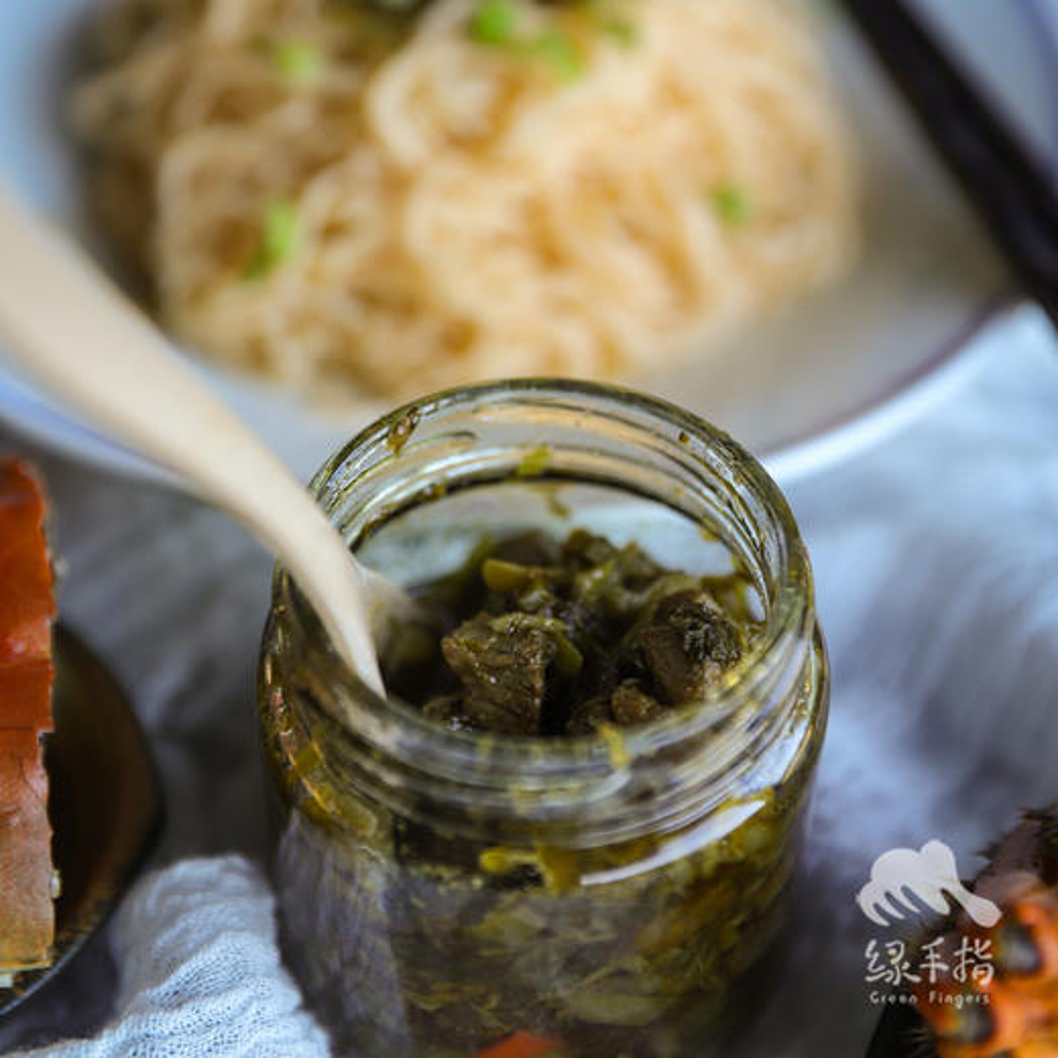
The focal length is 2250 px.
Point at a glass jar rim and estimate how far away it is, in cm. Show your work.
Pixel: (601, 745)
Endpoints: (344, 709), (796, 525)
Span in pixels = sqrt((796 - 344)**2 + (709 - 525)**2) = 488 px
True span ~ 5.6 cm
Depth = focal length * true span / span in pixels = 2250 * 5.6 / 488 = 25.8 cm
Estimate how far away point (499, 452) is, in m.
0.307
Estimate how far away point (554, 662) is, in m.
0.285
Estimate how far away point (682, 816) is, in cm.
26.6
